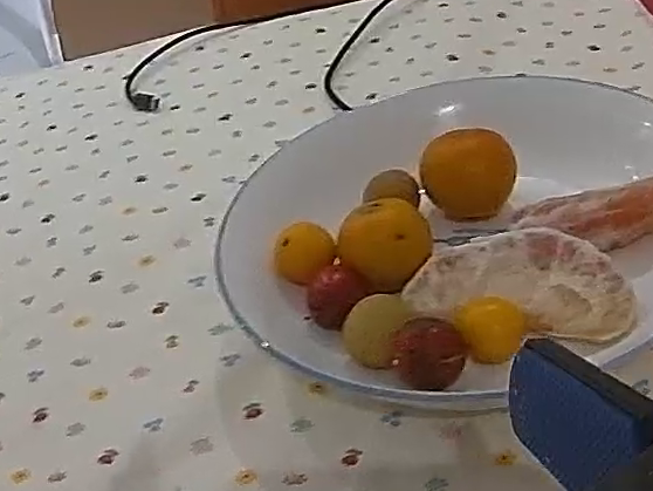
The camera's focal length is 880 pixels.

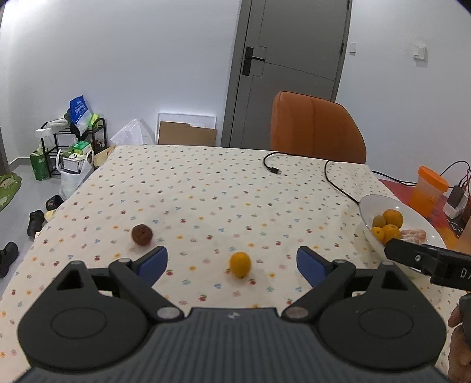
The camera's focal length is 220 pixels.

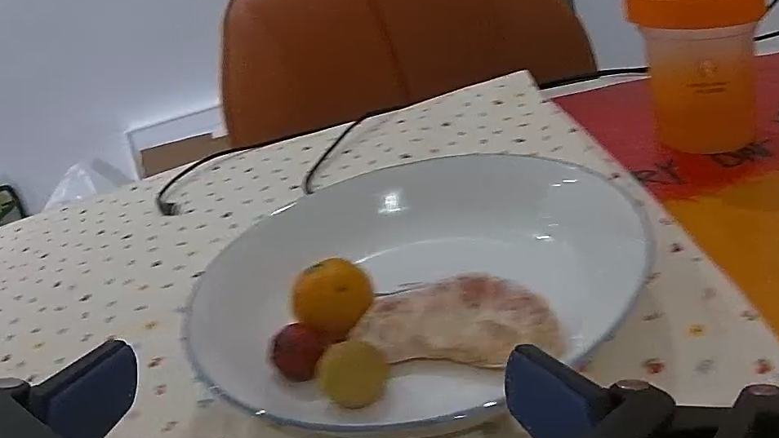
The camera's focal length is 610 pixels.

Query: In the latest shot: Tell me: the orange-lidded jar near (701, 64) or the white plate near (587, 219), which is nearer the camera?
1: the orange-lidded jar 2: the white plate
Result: 2: the white plate
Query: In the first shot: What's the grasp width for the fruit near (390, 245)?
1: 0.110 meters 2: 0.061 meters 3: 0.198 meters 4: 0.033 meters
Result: 4: 0.033 meters
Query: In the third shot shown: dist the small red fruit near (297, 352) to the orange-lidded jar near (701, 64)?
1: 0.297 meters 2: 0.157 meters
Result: 1: 0.297 meters
